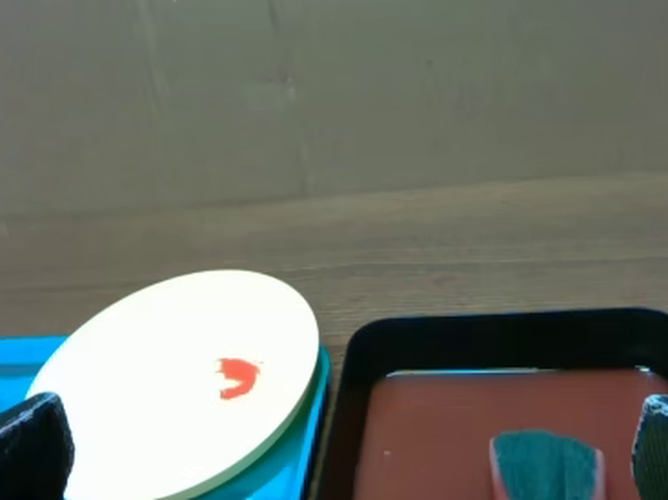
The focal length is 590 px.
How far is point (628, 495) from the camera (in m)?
0.270
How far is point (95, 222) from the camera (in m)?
0.690
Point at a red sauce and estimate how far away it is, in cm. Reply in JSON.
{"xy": [437, 413], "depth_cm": 33.3}
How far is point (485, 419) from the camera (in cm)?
32.4
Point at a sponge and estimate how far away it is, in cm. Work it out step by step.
Pixel: (546, 466)
Edge pixels: (494, 484), (603, 484)
Size in pixels = 603 - 494 = 109 px
Physical size: about 4.7 cm
Distance = focal length * physical size / size in pixels = 590 * 4.7 / 109 = 25.4 cm
